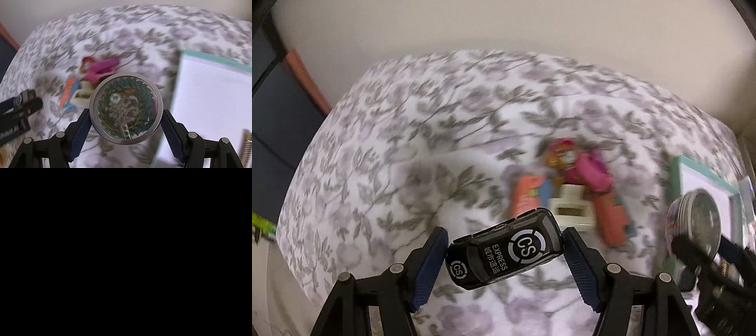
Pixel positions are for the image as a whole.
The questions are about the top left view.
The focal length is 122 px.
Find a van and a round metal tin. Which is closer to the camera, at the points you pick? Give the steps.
Van: pixel (26, 97), depth ≈ 13.1 cm
Round metal tin: pixel (126, 109), depth ≈ 10.8 cm
Comparison: 10.8 < 13.1
Closer to the camera: round metal tin
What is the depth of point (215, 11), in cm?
29.0
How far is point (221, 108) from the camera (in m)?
0.165
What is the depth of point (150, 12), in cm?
34.4
